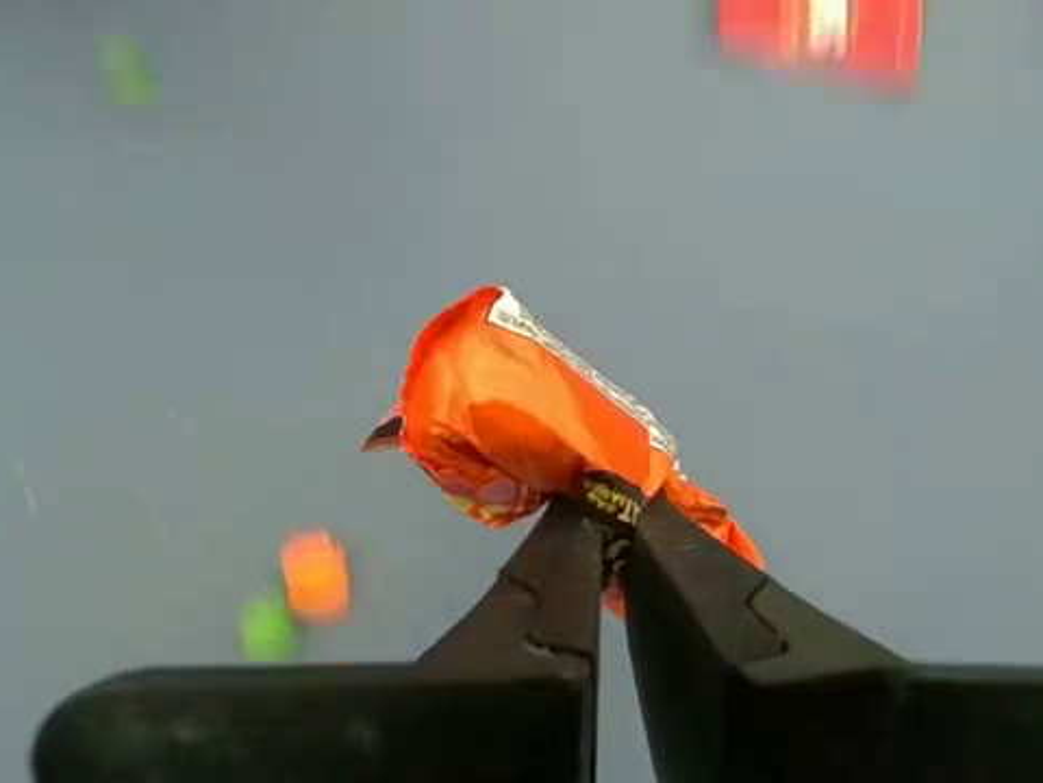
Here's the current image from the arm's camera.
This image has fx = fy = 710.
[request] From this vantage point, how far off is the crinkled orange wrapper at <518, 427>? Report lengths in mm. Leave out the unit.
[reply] 95
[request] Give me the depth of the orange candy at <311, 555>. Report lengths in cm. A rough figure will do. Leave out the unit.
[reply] 18
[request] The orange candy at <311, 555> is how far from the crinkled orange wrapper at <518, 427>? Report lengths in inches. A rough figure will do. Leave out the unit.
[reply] 4
